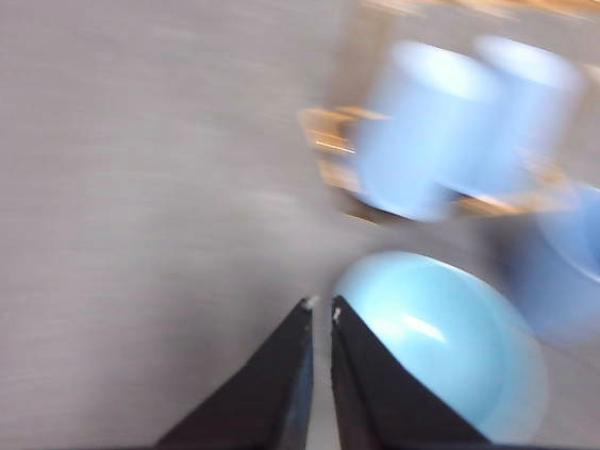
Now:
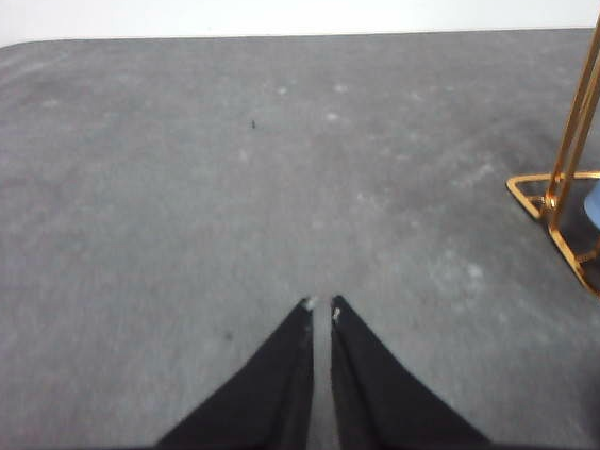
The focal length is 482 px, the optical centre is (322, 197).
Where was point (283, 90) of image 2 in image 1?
[151, 0]
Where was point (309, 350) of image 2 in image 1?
on the gripper
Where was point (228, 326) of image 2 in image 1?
[102, 248]
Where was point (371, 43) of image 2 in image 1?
out of view
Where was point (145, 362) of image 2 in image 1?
[39, 277]
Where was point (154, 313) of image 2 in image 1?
[42, 238]
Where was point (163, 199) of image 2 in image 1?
[38, 128]
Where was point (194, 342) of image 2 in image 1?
[76, 261]
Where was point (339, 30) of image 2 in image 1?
out of view
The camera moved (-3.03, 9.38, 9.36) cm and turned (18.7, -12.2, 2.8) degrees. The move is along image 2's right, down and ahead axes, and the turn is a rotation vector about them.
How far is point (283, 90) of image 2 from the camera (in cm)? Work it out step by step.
Match in image 1: (151, 0)
Lens distortion: small
With the camera's turn undone = (151, 0) rotated by (-18.7, 12.2, -2.8) degrees = (264, 178)
Disparity in y = 178 - 90 = 88 px
Pixels from centre = 178 - 197 = -19 px
Depth = (focal length * move down - pixels from centre * move ahead) / disparity = (482 * 9.38 - (-19) * 9.36) / 88 = (4521.16 - (-177.84)) / 88 = 4699 / 88 = 53.4 cm
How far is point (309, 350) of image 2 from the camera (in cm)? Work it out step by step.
Match in image 1: it moves with the camera, so can't triangulate
Depth by eye ≈ 10.3 cm
